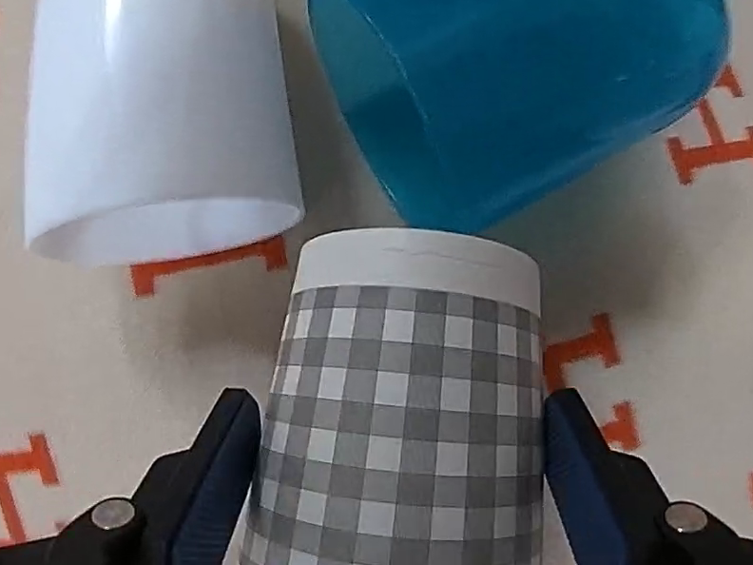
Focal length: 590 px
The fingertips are 2.6 cm off the work surface.
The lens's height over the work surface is 15.9 cm.
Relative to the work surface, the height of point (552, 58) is 5.5 cm.
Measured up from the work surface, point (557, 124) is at 4.8 cm.
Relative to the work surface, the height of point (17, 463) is 0.0 cm.
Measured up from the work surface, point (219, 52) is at 4.9 cm.
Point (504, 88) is 5.5 cm above the work surface.
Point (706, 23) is 4.7 cm above the work surface.
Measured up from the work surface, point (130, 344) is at 0.0 cm.
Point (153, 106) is 5.5 cm above the work surface.
